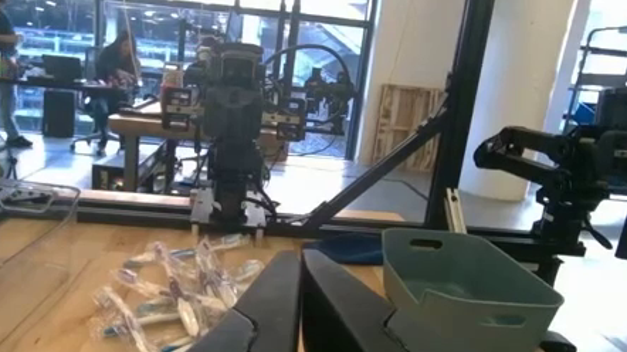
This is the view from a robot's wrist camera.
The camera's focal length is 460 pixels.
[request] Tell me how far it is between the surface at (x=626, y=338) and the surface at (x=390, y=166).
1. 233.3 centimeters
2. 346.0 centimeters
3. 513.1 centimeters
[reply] 1. 233.3 centimeters
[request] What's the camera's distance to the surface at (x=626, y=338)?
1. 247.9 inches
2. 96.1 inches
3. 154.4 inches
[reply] 2. 96.1 inches
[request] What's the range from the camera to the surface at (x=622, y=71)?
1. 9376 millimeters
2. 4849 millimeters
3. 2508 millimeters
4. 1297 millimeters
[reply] 2. 4849 millimeters
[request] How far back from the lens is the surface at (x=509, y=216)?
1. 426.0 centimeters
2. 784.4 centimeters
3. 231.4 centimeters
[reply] 1. 426.0 centimeters
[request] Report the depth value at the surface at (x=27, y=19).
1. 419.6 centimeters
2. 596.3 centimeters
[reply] 1. 419.6 centimeters
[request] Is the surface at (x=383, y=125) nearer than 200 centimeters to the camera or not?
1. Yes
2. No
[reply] 2. No
